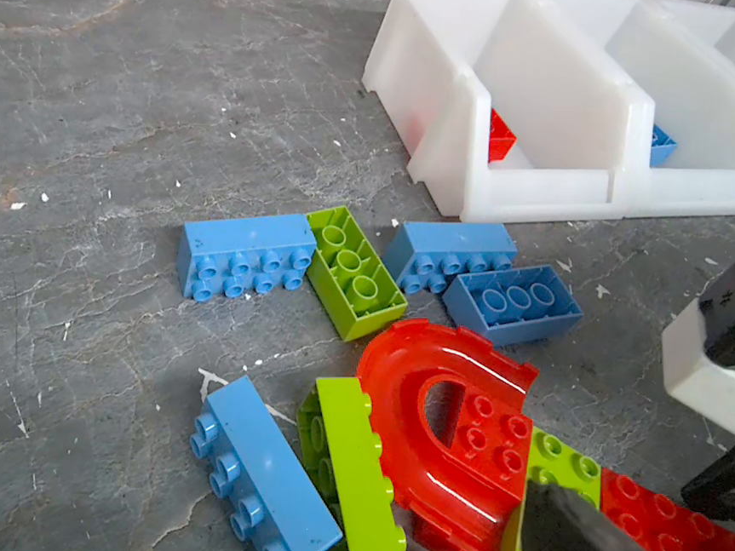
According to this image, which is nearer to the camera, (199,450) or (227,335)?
(199,450)

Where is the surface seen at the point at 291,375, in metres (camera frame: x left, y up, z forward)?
(0.038, -0.042, 0.273)

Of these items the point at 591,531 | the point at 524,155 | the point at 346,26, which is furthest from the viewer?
the point at 346,26

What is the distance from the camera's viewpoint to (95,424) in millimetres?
224

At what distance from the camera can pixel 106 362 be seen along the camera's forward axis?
0.240m

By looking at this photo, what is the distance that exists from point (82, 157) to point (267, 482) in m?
0.202

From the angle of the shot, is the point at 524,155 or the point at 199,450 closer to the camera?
the point at 199,450

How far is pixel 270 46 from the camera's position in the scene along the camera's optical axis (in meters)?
0.426

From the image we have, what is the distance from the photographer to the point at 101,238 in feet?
0.897

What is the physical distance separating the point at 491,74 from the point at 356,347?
0.274 meters

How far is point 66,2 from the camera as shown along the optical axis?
14.63 inches

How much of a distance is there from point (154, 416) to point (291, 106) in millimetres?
231

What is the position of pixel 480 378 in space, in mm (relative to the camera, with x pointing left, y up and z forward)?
(-50, -44, 298)

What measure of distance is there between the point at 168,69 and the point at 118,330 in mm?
197

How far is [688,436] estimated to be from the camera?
1.133 ft

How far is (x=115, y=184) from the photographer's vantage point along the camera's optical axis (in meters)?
0.295

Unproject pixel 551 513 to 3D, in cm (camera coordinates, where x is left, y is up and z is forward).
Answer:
(-2.6, -3.2, 9.7)

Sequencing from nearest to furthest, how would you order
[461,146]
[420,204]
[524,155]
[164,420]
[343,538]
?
1. [343,538]
2. [164,420]
3. [461,146]
4. [420,204]
5. [524,155]

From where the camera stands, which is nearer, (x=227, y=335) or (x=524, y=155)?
(x=227, y=335)

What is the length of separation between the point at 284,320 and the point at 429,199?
0.469ft

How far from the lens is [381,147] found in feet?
1.305

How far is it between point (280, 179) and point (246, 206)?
3.3cm

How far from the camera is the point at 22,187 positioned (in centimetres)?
27.1
